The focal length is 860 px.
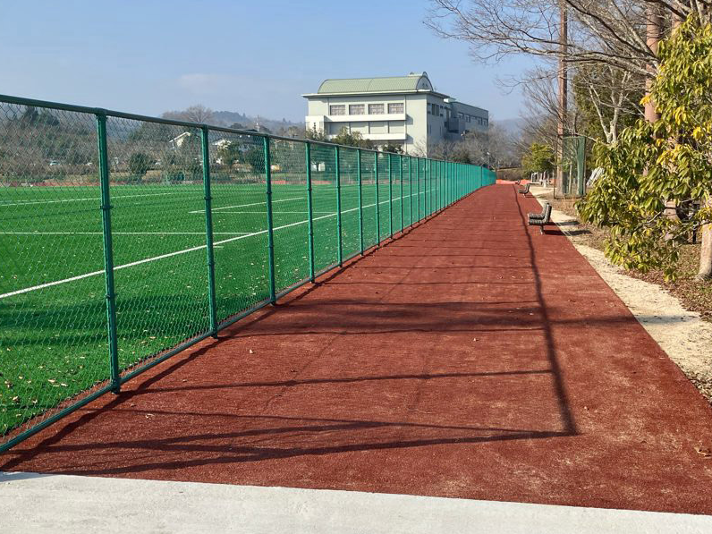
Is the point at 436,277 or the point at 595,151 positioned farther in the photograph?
the point at 436,277

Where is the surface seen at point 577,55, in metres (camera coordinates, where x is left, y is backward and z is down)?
(-3.42, -13.31, -3.25)

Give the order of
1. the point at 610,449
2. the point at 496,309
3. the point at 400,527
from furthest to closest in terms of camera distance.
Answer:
the point at 496,309, the point at 610,449, the point at 400,527

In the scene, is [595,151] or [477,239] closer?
[595,151]

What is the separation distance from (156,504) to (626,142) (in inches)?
178

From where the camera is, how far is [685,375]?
25.0 ft

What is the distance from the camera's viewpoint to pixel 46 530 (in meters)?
4.34

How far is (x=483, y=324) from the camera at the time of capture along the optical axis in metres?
10.2

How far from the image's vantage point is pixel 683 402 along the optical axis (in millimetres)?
6740

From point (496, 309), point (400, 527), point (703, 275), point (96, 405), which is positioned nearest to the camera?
point (400, 527)

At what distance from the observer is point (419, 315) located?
10.8 meters

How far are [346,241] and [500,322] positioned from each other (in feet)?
27.9

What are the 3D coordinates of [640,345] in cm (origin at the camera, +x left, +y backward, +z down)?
(-303, -895, 84)

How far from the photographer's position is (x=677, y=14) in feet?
39.3

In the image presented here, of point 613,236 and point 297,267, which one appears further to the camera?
point 297,267

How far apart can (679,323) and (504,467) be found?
18.8ft

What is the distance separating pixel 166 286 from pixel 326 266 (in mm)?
3531

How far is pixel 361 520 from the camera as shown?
4425mm

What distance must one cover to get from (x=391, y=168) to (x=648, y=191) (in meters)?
15.1

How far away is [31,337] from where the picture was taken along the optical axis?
9.17 m

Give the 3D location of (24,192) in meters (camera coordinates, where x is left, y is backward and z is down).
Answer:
(3.56, -9.52, -0.79)

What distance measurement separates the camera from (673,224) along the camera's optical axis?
6.87 meters

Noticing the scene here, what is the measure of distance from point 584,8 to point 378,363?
715cm
